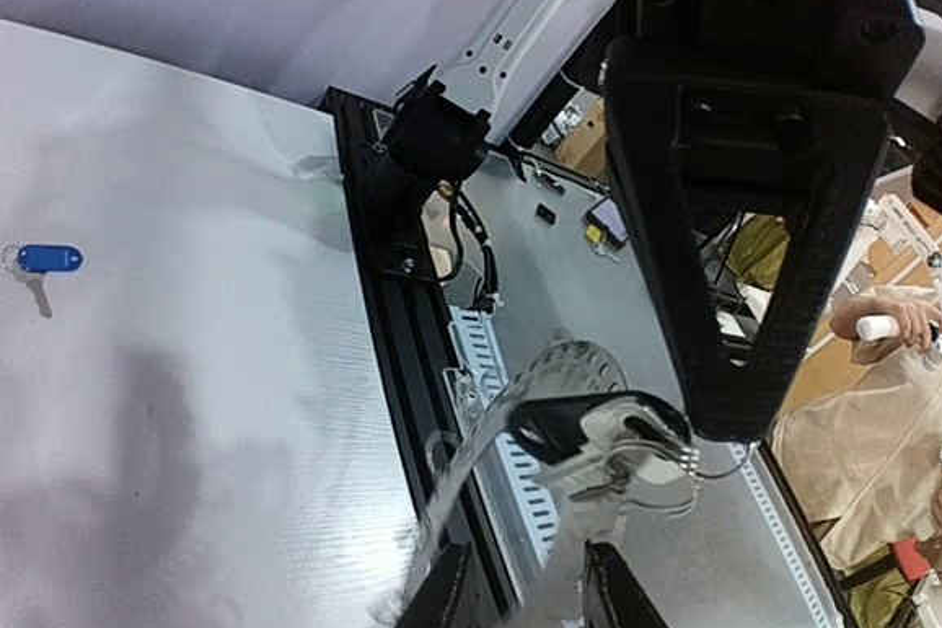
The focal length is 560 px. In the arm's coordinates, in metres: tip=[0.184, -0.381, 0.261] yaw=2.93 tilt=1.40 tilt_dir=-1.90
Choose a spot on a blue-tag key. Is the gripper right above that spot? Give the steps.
Blue-tag key: at (35, 258)
Spot straight below the gripper: below the picture
Offset right in the picture ~ -0.238 m
Offset up in the picture ~ 0.191 m
Picture right, in the arm's axes = (cos(yaw), sin(yaw)) = (cos(2.93), sin(2.93)) = (-0.978, 0.210)
Picture up, in the arm's axes = (-sin(yaw), cos(yaw)) = (-0.210, -0.978)
Move = offset right * picture right + offset up * picture up = -0.238 * (-0.978, 0.210) + 0.191 * (-0.210, -0.978) = (0.193, -0.237) m
Target = tip + move = (0.184, -0.381) + (0.193, -0.237) = (0.377, -0.618) m
Length of the move = sqrt(0.193**2 + (-0.237)**2) = 0.306 m
Lined up (within 0.02 m)? 0.306 >= 0.02, so no
